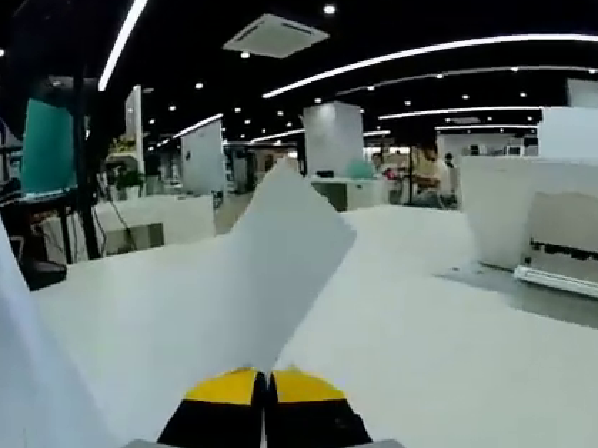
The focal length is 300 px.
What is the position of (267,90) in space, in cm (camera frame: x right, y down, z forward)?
(-51.0, -238.1, 496.6)

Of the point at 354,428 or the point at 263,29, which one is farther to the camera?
the point at 263,29

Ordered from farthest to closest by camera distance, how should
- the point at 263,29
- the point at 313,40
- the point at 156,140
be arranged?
the point at 156,140 → the point at 313,40 → the point at 263,29

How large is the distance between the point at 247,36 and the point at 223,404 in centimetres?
352.7

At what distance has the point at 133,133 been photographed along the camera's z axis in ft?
10.00

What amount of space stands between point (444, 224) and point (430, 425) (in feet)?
2.08

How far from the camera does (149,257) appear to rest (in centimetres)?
48.4

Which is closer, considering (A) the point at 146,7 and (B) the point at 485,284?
(B) the point at 485,284

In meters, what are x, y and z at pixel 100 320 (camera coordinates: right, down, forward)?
(-0.201, 0.099, 0.248)

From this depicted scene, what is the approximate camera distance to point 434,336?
21.8 centimetres

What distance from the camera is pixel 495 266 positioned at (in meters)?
0.36

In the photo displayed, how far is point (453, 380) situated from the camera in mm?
161

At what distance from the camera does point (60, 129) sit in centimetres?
61.8

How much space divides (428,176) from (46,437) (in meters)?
4.34

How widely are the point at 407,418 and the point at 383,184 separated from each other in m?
3.71

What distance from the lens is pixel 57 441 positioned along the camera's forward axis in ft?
0.30

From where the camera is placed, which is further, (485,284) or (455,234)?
(455,234)

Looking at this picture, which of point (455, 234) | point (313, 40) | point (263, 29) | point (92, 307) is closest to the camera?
point (92, 307)

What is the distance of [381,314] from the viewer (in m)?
0.27

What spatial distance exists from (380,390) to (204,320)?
174mm

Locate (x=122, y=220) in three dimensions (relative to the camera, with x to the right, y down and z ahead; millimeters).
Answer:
(-1114, -30, 1670)

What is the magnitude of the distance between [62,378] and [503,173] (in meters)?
0.47

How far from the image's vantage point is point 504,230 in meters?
0.32
